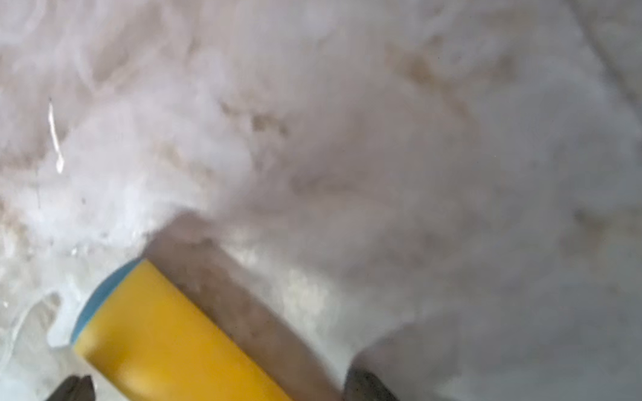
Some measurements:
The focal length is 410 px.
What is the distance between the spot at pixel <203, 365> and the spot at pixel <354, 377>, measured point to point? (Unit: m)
0.035

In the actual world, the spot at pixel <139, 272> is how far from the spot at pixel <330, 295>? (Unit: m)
0.046

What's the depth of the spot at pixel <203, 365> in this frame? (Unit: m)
0.093

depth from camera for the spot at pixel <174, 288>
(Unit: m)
0.100

